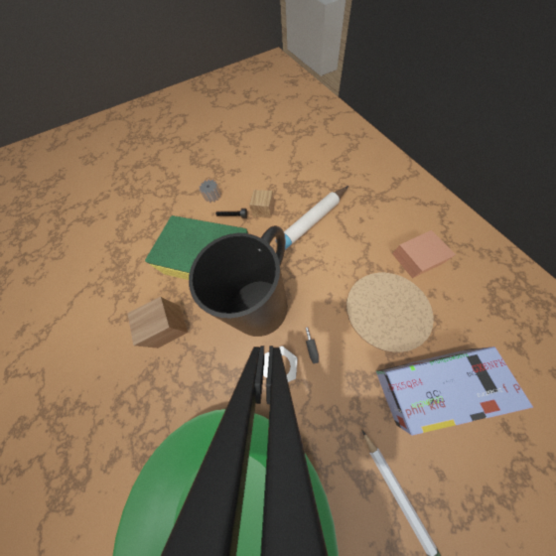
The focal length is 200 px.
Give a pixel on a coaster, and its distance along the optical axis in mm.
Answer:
(389, 312), 217 mm

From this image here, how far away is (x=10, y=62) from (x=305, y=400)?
29.66 inches

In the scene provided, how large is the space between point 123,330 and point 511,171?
0.691 meters

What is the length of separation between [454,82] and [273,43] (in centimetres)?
42.2

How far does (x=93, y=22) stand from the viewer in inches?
14.51

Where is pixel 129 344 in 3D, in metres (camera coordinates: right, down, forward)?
(-0.177, 0.079, 0.237)

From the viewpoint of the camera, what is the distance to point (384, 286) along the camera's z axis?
0.751 ft

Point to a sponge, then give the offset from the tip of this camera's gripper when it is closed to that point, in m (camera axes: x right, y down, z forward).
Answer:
(185, 243), offset (-0.106, -0.085, 0.127)

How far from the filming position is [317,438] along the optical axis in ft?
0.601

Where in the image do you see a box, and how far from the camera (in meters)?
[451,390], 0.164 meters

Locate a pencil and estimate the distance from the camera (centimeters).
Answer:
[402, 499], 15.6 centimeters

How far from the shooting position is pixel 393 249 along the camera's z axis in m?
0.250

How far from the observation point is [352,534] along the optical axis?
15.7 cm

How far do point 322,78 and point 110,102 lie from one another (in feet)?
6.046

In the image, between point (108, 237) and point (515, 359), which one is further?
point (108, 237)

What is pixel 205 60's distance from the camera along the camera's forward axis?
46.8 cm

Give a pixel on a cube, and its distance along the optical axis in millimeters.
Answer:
[156,324], 203 millimeters

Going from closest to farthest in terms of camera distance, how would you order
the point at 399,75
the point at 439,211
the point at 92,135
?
1. the point at 439,211
2. the point at 92,135
3. the point at 399,75

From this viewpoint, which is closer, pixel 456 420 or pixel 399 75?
pixel 456 420

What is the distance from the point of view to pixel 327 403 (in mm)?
193

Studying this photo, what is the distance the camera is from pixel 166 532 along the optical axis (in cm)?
16.4

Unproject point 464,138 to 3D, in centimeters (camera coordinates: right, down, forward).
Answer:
(38.9, -29.2, 41.6)

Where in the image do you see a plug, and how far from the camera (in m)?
(312, 347), 0.205 m
